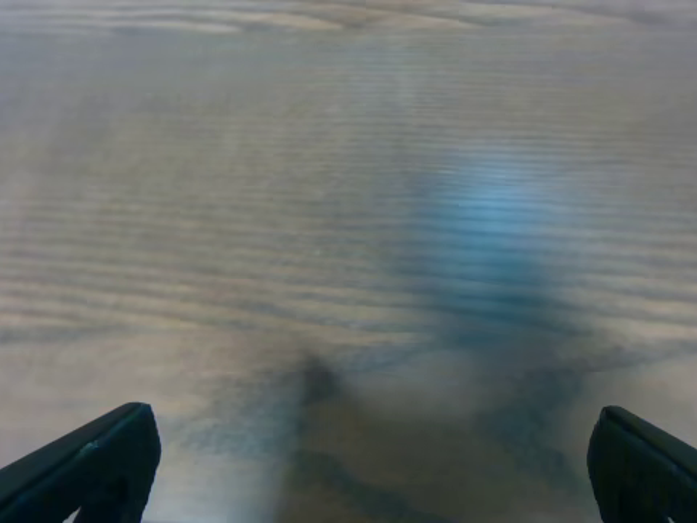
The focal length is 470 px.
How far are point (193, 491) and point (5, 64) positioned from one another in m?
0.271

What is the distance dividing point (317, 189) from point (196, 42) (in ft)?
0.428

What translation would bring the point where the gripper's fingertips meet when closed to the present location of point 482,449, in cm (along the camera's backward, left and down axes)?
(-6.8, -4.4, 3.2)

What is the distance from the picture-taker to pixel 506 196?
8.19 inches

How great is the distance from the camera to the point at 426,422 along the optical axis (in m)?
0.169

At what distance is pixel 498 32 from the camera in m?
0.256

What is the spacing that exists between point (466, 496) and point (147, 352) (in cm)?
13.3

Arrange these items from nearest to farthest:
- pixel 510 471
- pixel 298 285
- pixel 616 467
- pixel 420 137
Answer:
pixel 616 467 → pixel 510 471 → pixel 298 285 → pixel 420 137

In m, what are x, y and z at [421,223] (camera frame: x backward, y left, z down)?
(-0.206, -0.032, -0.017)

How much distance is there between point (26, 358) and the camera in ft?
0.645

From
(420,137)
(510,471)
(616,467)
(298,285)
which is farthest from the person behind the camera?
(420,137)

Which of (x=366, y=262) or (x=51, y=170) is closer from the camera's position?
(x=366, y=262)

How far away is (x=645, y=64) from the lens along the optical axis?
0.772 feet

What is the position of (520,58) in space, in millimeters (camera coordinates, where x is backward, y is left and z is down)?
(-245, -92, -108)

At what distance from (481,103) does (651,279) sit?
114 millimetres

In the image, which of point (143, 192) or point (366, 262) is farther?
point (143, 192)

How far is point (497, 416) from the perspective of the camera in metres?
0.167

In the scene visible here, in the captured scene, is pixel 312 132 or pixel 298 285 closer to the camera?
pixel 298 285

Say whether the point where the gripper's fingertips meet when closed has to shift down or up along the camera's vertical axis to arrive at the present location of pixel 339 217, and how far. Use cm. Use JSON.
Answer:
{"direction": "up", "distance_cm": 5.4}

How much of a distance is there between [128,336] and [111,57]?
6.90 inches

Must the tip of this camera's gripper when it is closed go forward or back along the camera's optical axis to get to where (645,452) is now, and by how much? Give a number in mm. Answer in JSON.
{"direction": "back", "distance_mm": 21}

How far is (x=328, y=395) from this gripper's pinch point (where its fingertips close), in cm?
8.4

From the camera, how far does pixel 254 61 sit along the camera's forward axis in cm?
26.3

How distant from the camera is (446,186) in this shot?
8.41 inches

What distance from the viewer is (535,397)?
169 mm

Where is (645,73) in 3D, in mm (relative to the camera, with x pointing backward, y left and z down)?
(-233, -152, -96)

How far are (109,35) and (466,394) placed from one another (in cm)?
28.5
